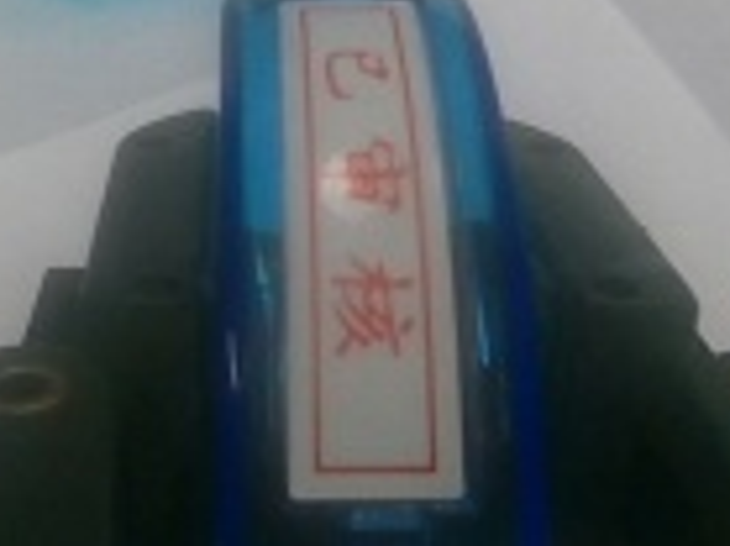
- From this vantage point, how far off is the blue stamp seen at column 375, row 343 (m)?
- About 0.080 m
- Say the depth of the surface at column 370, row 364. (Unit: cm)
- About 8.0 cm
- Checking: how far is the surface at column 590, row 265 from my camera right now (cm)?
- About 8.2 cm
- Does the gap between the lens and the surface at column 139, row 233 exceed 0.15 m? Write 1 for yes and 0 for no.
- 0
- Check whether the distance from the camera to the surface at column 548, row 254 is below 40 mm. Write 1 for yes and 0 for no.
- 0
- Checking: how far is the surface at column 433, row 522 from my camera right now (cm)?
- About 7.7 cm
